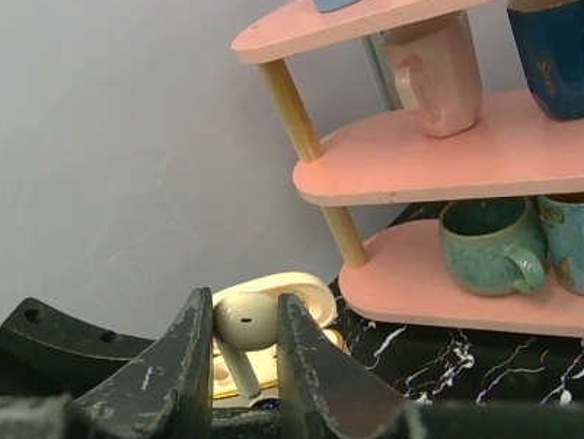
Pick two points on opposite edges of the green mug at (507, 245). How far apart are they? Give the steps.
True size ≈ 9.7 cm
Opposite edges: (444, 249), (545, 244)
Size in pixels = √((545 − 444)² + (249 − 244)²) = 101 px
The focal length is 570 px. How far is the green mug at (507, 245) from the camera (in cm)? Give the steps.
Depth = focal length × true size / size in pixels = 570 × 9.7 / 101 = 54.7 cm
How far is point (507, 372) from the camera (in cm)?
56.0
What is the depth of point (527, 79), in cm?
51.2
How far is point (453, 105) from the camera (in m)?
0.55
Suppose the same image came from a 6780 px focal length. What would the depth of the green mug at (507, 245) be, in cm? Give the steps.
Depth = focal length × true size / size in pixels = 6780 × 9.7 / 101 = 651.1 cm
